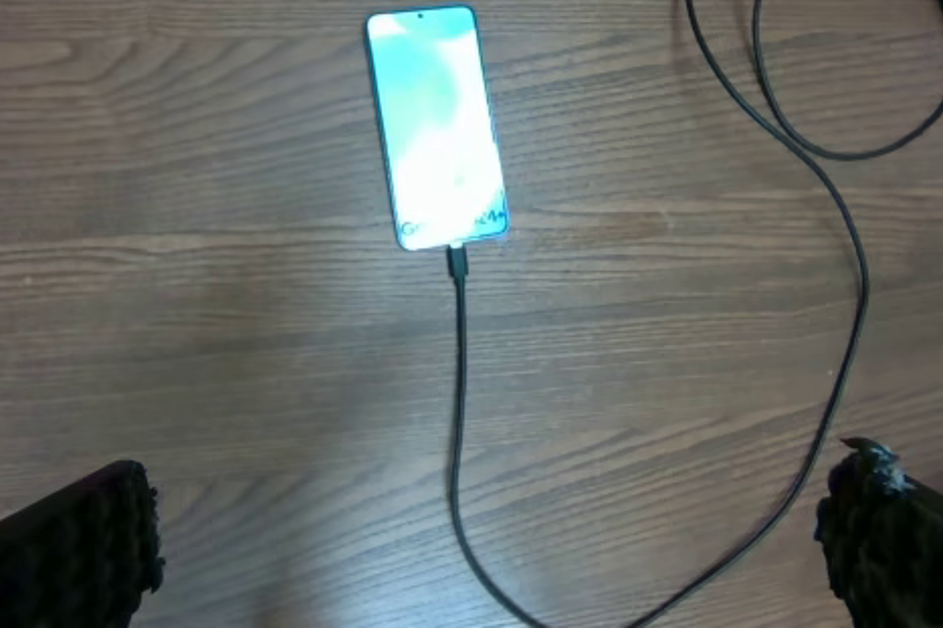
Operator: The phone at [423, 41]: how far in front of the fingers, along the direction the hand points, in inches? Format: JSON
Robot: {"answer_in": 15.3}
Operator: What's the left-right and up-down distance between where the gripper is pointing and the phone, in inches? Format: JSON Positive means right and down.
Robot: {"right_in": -1.3, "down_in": -0.6}
